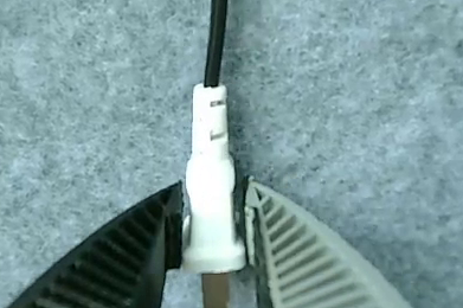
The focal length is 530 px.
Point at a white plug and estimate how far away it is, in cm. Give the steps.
Location: (214, 250)
Edge pixels: (214, 88), (214, 273)
Size in pixels = 273 - 88 = 185 px
True size: about 4.1 cm
Distance = focal length * true size / size in pixels = 530 * 4.1 / 185 = 11.7 cm
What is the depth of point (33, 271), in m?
0.151
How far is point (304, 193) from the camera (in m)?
0.130
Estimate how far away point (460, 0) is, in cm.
11.1
